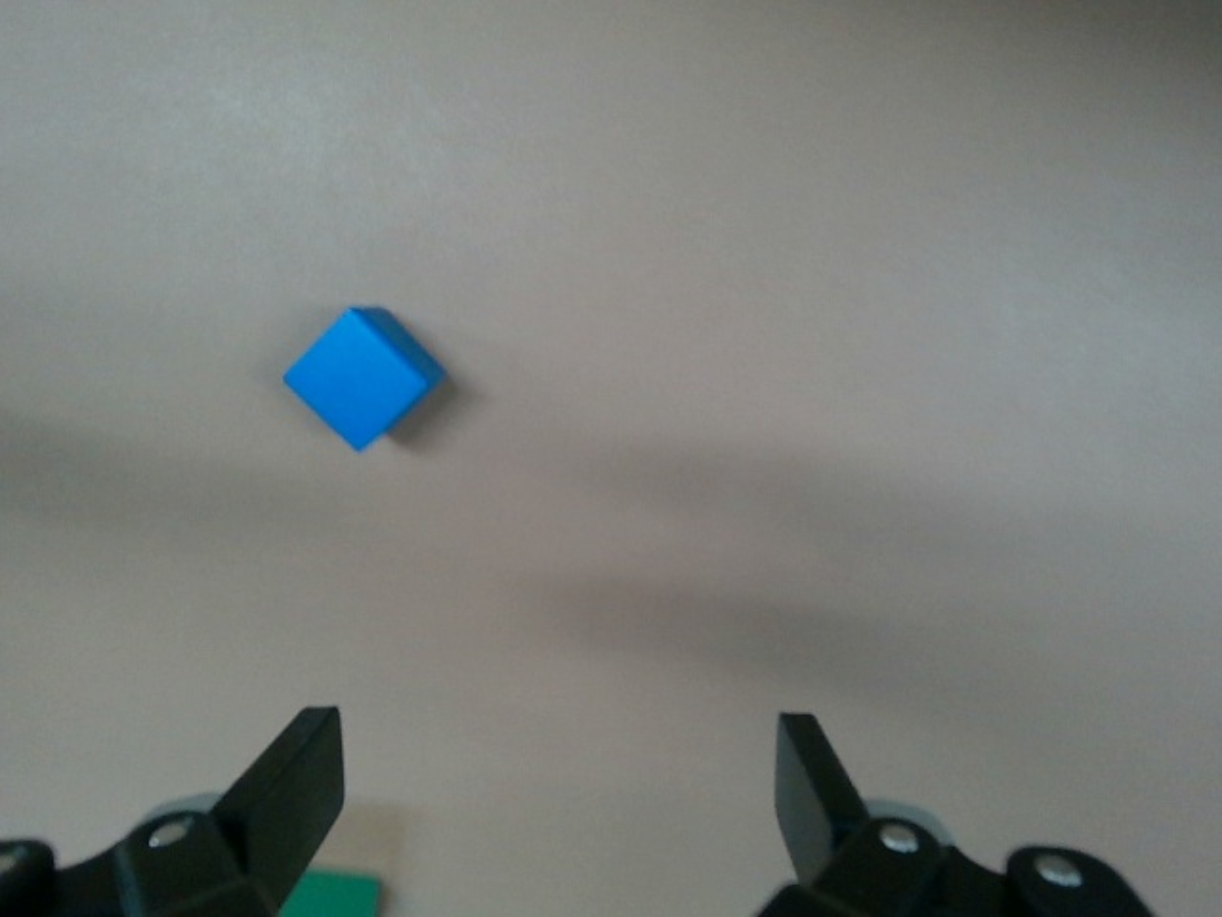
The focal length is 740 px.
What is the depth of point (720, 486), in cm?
41.3
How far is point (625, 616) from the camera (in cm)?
42.8
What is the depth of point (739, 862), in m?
0.467
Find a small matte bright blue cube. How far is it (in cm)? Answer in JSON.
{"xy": [367, 371], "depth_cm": 34.3}
